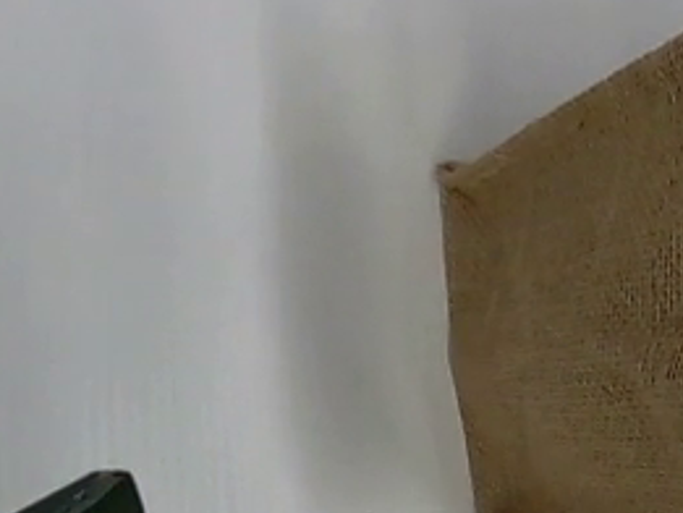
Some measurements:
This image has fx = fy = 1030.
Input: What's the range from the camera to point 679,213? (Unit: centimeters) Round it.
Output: 22
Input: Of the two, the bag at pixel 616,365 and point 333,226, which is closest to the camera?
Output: bag at pixel 616,365
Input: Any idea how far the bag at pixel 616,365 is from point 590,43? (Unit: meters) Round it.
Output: 0.18
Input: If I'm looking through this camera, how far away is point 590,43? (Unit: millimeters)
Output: 385
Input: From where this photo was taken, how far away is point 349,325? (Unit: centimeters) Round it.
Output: 35
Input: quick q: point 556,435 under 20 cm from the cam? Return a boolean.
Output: false
